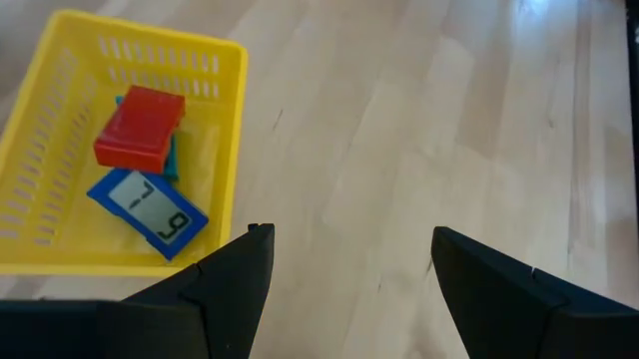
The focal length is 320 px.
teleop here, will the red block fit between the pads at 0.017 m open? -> No.
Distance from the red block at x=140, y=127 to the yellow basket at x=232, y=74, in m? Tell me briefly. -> About 0.073 m, straight-line.
